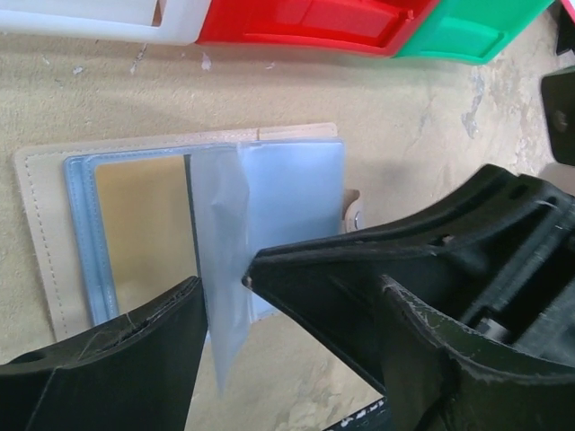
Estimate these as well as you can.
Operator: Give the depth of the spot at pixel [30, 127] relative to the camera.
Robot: The camera is 14.0 cm from the spot at pixel [30, 127].
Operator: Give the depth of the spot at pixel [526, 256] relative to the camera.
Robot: The camera is 12.7 cm from the spot at pixel [526, 256].
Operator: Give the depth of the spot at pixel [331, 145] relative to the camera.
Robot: The camera is 23.4 cm from the spot at pixel [331, 145].
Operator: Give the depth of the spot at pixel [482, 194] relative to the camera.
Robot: The camera is 15.9 cm from the spot at pixel [482, 194].
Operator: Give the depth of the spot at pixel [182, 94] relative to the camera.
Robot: The camera is 17.3 cm from the spot at pixel [182, 94].
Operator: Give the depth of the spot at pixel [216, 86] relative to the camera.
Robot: The camera is 18.2 cm from the spot at pixel [216, 86].
